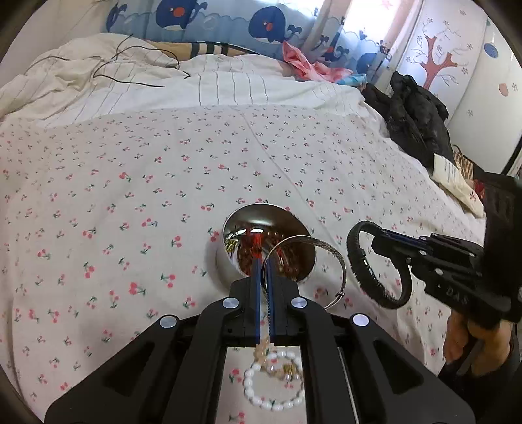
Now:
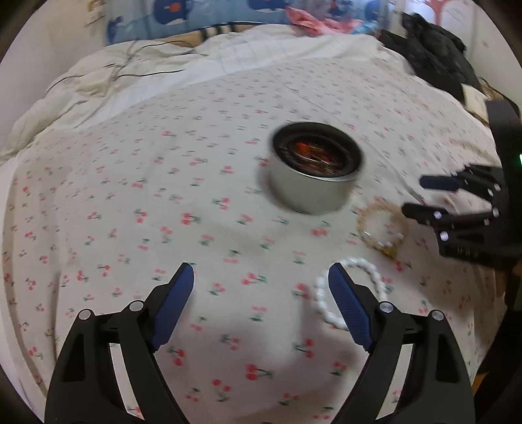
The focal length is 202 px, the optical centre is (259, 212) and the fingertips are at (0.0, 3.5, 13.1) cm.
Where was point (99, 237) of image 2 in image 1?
[48, 281]
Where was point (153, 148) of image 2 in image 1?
[107, 189]
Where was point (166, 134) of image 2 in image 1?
[123, 174]
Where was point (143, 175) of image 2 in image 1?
[93, 222]
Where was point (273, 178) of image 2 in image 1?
[219, 260]
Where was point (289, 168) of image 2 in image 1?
[231, 262]
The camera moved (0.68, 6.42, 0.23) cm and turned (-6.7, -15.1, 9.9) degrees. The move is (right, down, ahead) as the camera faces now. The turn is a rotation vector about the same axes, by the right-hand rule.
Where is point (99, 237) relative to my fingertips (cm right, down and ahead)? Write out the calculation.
In image 1: (48, 281)
Lens distortion: too large to triangulate
Depth by eye: about 17.7 cm
Right of the camera: about -18.6 cm
Down from the camera: about 3.0 cm
Offset = (right, down, depth) - fingertips = (-18.6, 3.0, 17.7) - (0.0, 3.5, 13.1) = (-18.6, -0.5, 4.6) cm
Between the fingers? no
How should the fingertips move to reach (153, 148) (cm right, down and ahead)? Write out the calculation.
In image 1: (107, 189)
Lens distortion: too large to triangulate
Depth by eye: about 24.9 cm
Right of the camera: about -15.2 cm
Down from the camera: about -9.1 cm
Offset = (right, down, depth) - fingertips = (-15.2, -9.1, 24.9) - (0.0, 3.5, 13.1) = (-15.2, -12.6, 11.8) cm
Between the fingers? no
